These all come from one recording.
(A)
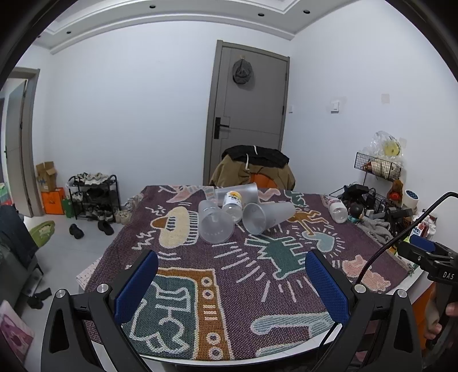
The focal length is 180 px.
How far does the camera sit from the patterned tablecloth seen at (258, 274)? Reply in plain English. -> Approximately 34.1 cm.
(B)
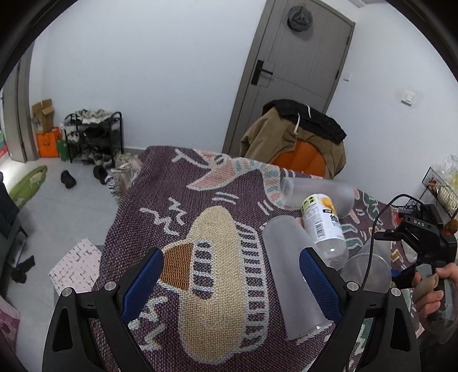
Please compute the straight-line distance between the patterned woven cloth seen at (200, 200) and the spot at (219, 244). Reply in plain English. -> My estimate is 8.9 cm.
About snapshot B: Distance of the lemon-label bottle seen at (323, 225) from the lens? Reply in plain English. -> 23.3 cm from the camera.
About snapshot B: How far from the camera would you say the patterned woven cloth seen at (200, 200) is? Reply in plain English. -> Roughly 29.2 cm from the viewpoint.
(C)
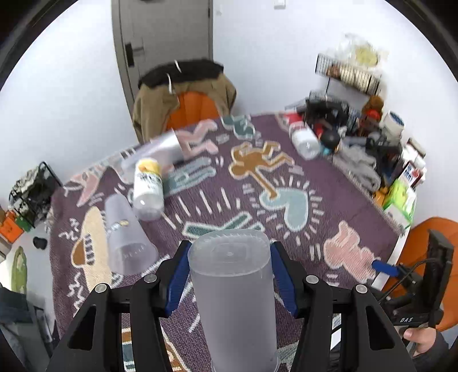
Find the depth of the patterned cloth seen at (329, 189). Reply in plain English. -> About 39.1 cm from the camera.
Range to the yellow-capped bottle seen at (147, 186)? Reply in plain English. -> The yellow-capped bottle seen at (147, 186) sits about 31.0 cm away.
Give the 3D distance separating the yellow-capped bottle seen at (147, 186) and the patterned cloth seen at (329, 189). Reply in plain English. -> Around 41.4 cm.
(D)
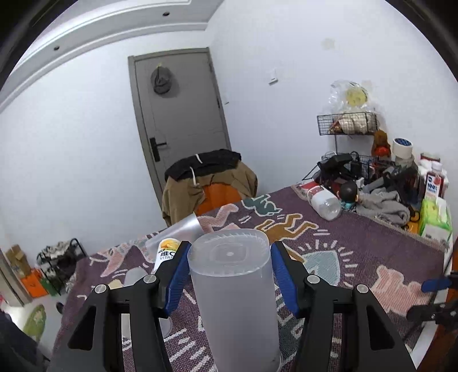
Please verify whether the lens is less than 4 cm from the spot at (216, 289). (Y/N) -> N.
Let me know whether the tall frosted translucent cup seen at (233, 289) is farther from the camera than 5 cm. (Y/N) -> Y.
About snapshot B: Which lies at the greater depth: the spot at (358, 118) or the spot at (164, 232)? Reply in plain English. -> It's the spot at (358, 118).
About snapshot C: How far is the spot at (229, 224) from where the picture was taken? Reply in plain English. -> 33.4 cm, roughly.
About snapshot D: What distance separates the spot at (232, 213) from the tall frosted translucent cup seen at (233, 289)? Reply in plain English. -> I'd say 45.5 cm.
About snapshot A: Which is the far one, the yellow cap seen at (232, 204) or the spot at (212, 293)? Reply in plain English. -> The more distant is the yellow cap seen at (232, 204).
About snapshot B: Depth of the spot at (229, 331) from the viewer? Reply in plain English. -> The depth is 14.9 cm.
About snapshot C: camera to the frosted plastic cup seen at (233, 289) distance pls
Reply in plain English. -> It's 9.4 cm away.
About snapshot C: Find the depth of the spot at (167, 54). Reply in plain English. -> Looks like 110.4 cm.
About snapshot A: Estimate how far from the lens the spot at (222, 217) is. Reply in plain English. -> 41.3 cm from the camera.
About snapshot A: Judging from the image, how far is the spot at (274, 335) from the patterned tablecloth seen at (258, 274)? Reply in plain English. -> They're about 14.6 cm apart.
